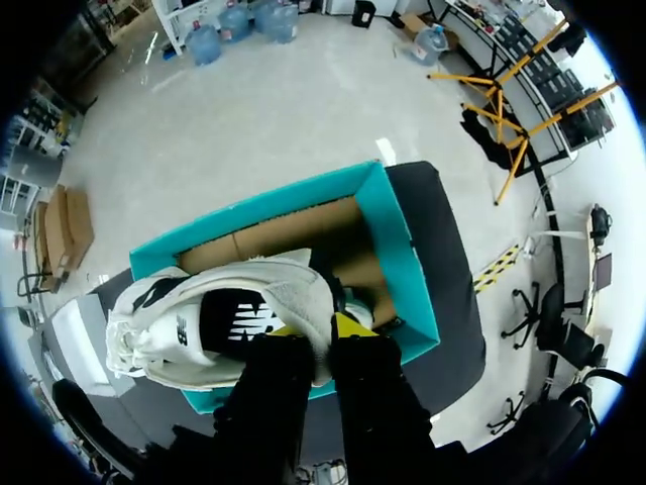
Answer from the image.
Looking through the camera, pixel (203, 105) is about one thousand one hundred ninety-one millimetres away.
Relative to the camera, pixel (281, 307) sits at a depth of ninety-four millimetres.
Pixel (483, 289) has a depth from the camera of one thousand two hundred eighty-seven millimetres.
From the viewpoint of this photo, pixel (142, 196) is one thousand ninety-six millimetres away.
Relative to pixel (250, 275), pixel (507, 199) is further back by one thousand two hundred eighty-one millimetres.
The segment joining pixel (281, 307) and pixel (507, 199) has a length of two thousand one hundred forty-six millimetres.
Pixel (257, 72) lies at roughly one thousand two hundred fifty-seven millimetres from the camera.
